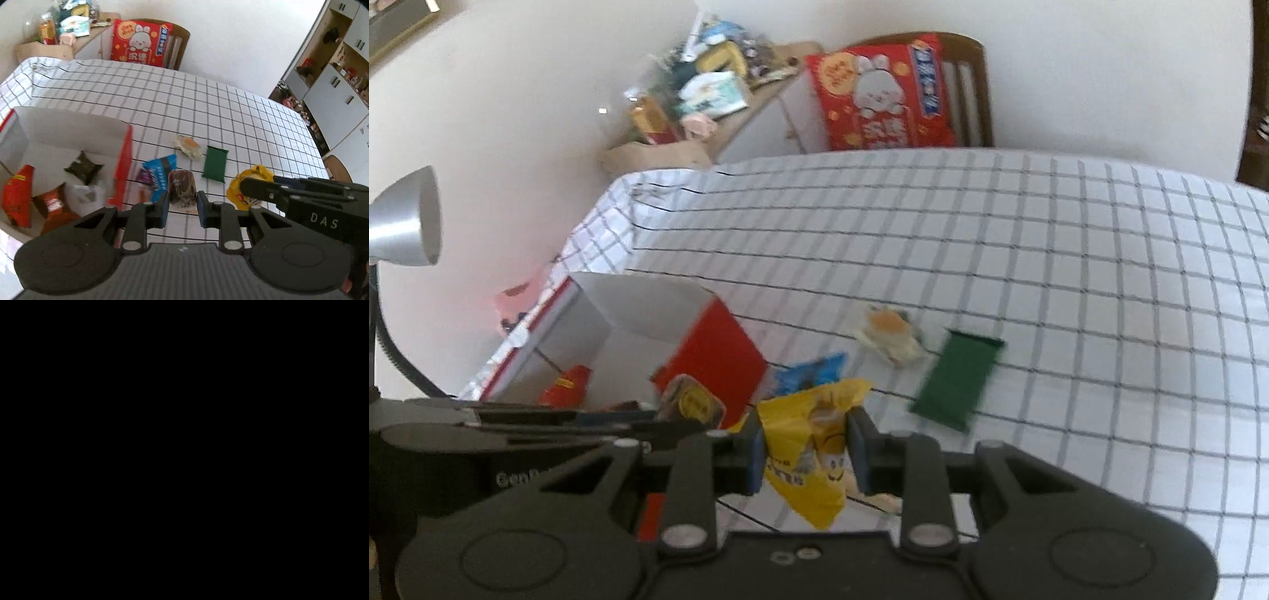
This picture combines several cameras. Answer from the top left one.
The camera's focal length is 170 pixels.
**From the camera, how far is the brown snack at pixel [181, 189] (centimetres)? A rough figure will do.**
15 centimetres

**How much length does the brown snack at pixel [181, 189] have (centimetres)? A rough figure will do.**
4 centimetres

